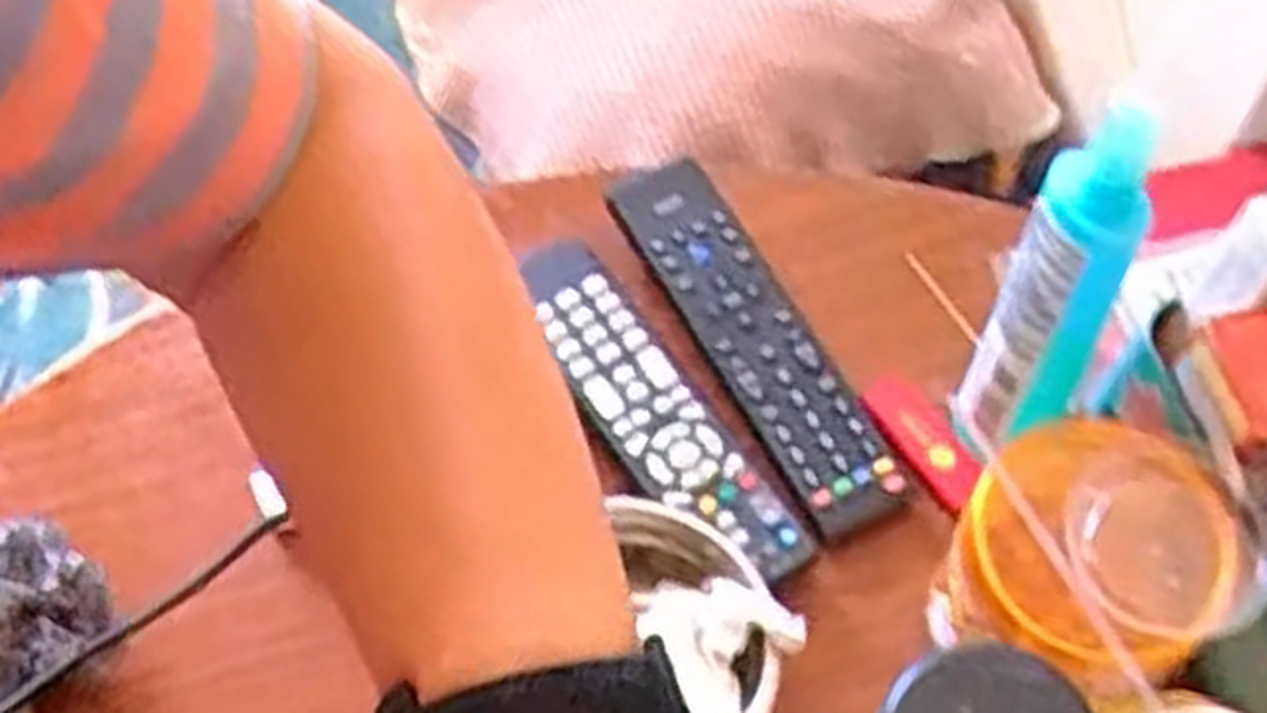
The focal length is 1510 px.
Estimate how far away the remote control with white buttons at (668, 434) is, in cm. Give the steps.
Opposite edges: (524, 255), (776, 580)
Real size across the line of sight ≈ 17.7 cm
Size in pixels = sqrt((776 - 524)^2 + (580 - 255)^2) = 411 px
Depth = focal length * real size / size in pixels = 1510 * 17.7 / 411 = 65.0 cm
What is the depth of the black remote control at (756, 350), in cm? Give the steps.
Opposite edges: (649, 171), (874, 523)
Real size across the line of sight ≈ 18.5 cm
Size in pixels = sqrt((874 - 649)^2 + (523 - 171)^2) = 418 px
Depth = focal length * real size / size in pixels = 1510 * 18.5 / 418 = 66.8 cm
